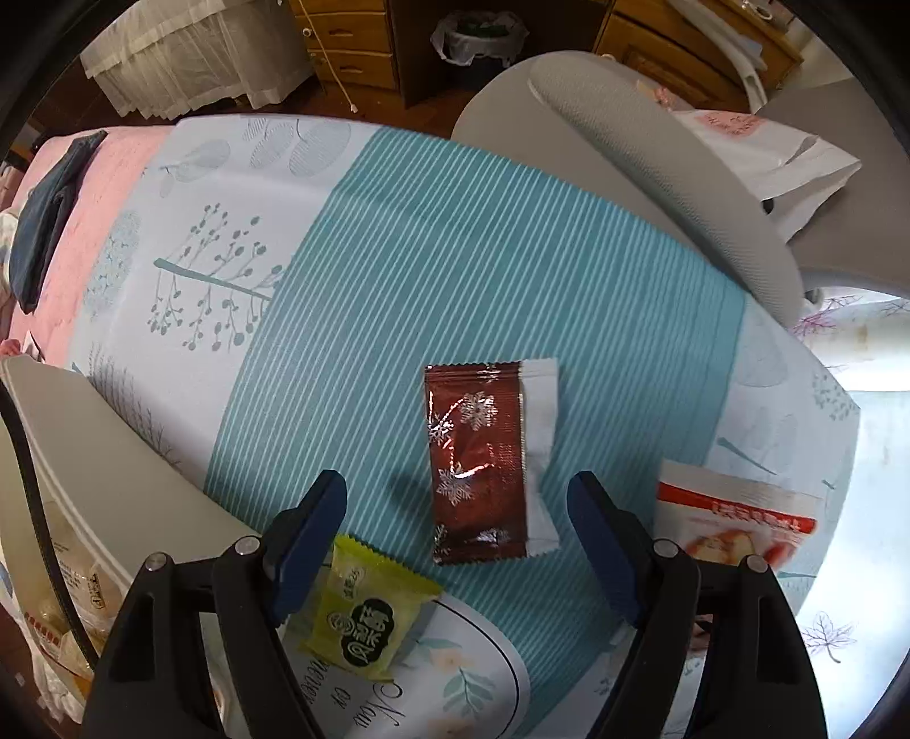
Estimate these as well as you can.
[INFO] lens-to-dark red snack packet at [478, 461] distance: 13.0 cm.
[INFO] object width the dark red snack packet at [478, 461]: 4.7 cm.
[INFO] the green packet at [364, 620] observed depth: 12.3 cm.
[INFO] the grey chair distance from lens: 13.9 cm.
